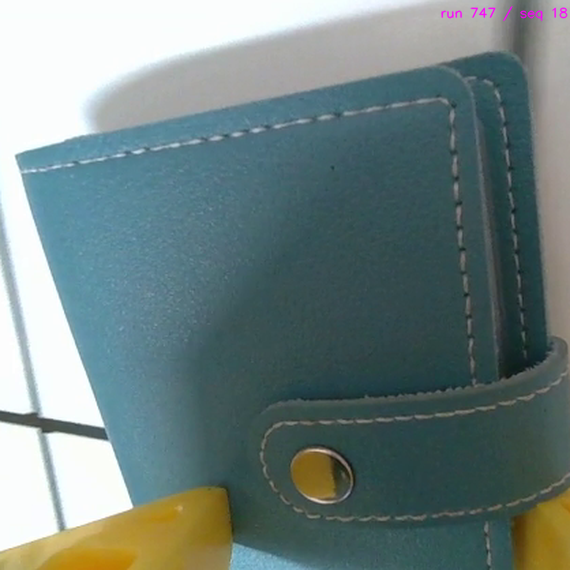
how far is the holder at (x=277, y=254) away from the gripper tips 4.9 cm
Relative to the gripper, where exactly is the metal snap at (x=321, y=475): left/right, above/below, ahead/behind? Left: 0.7 cm, up: 2.0 cm, back: 1.2 cm
